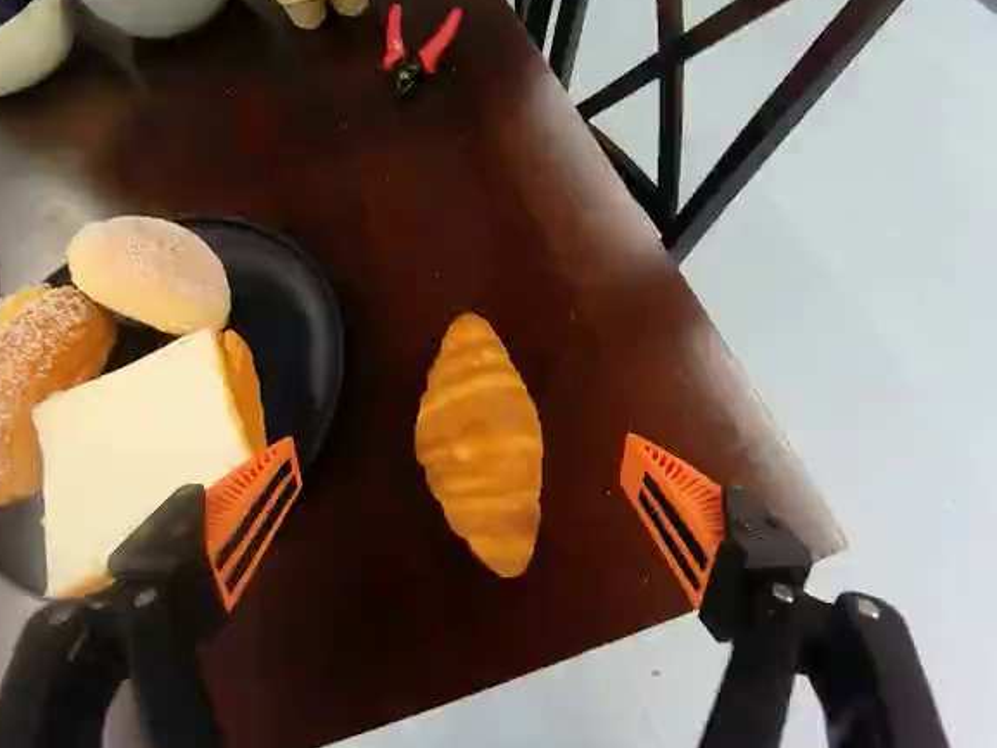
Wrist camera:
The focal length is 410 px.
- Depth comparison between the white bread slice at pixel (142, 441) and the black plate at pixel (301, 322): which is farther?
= black plate
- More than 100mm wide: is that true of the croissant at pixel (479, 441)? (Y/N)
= N
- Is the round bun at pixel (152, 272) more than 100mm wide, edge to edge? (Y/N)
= N
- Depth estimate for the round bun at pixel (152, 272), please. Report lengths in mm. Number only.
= 242
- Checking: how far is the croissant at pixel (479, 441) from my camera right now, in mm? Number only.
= 205
